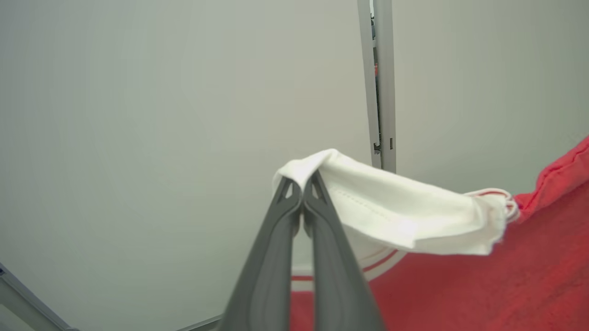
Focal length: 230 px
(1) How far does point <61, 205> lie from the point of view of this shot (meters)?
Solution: 0.485 m
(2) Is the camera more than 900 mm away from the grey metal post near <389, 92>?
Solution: no
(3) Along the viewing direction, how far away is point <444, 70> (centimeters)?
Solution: 56.1 cm
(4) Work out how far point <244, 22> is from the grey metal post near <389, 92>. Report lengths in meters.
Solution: 0.369 m
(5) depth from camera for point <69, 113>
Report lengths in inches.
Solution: 16.8 in
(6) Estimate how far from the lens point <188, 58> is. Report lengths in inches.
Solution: 17.4 in
